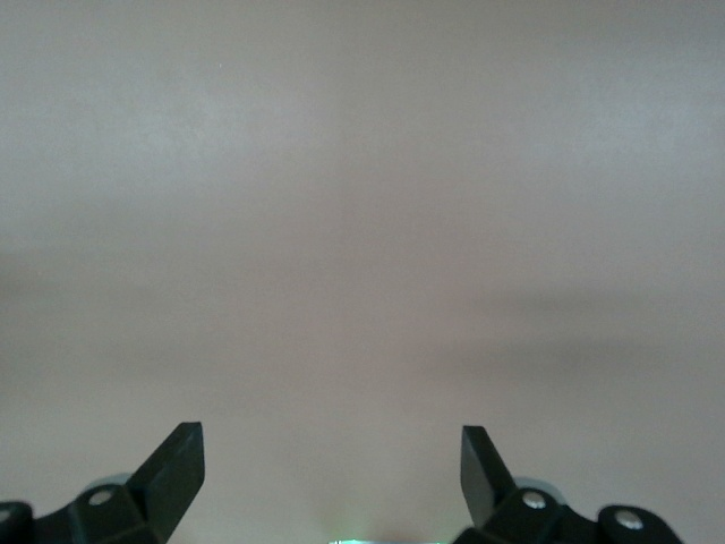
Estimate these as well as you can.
between the point at column 88, row 419 and the point at column 696, row 188 which is further from camera
The point at column 88, row 419.
the depth at the point at column 79, row 156? I need it in millimetres.
561mm.
How far is the point at column 246, row 223 located from the point at column 79, row 156? I need it in millimetres.
230mm.
How far away from the viewer does the point at column 377, row 306 sit? I need it in millimetres.
593mm.
Depth to the point at column 246, row 223, please. I need it in millimetres.
575mm.
Is the point at column 331, row 144 less than 200mm away from where the picture was taken? Yes or no?
No.
Tell me the distance from the camera to the point at column 692, row 277. I need it in millimetres.
571mm.
how far between the point at column 692, row 277 and the point at column 696, row 188
I need it in millimetres.
115mm.
